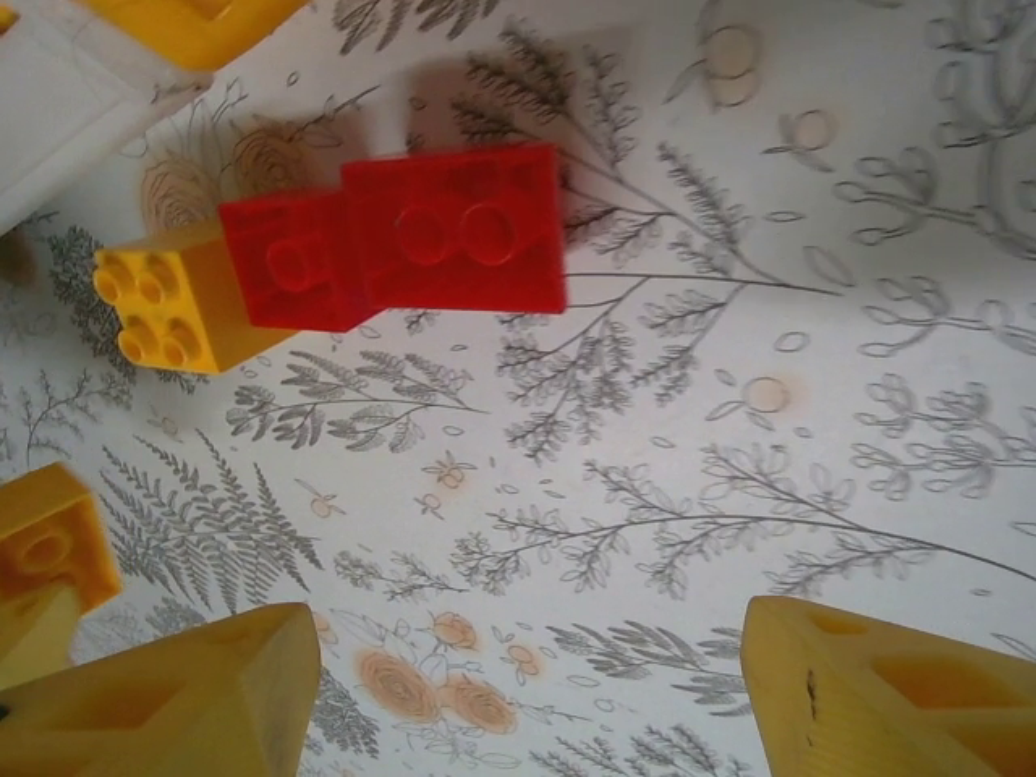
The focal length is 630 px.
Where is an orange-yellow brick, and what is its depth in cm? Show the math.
Location: (170, 282)
Edge pixels: (163, 234), (219, 370)
Span in pixels = sqrt((219 - 163)^2 + (370 - 234)^2) = 147 px
True span: about 3.7 cm
Distance = focal length * true span / span in pixels = 630 * 3.7 / 147 = 15.9 cm
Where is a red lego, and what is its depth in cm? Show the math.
Location: (450, 230)
Edge pixels: (448, 155), (459, 308)
Span in pixels = sqrt((459 - 448)^2 + (308 - 155)^2) = 153 px
True span: about 3.1 cm
Distance = focal length * true span / span in pixels = 630 * 3.1 / 153 = 12.8 cm
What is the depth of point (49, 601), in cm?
18.2
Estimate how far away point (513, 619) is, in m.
0.210
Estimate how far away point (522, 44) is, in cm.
12.9
